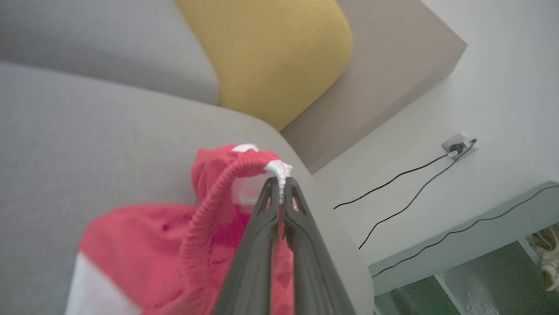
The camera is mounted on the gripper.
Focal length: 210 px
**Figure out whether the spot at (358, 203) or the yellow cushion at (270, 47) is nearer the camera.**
yellow cushion at (270, 47)

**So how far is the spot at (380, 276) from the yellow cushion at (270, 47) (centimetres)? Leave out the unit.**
92.8

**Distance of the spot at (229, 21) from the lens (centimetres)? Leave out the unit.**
56.0

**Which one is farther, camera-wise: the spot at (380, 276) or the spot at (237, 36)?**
spot at (380, 276)

